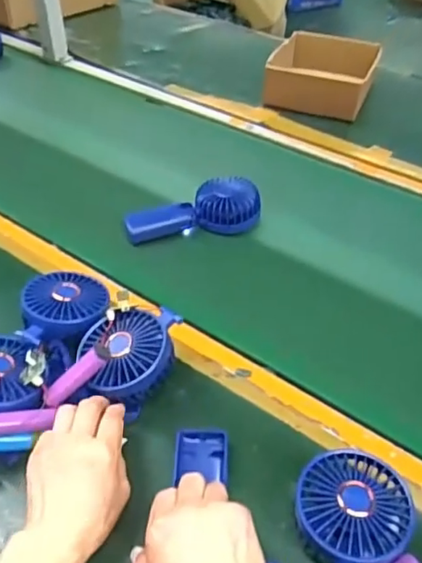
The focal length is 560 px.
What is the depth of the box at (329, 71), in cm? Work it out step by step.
Endpoints: (265, 63), (372, 83)
Physical size ≈ 20.9 cm
Size in pixels = sqrt((372 - 265)^2 + (83 - 63)^2) = 109 px
Depth = focal length * physical size / size in pixels = 560 * 20.9 / 109 = 107.4 cm
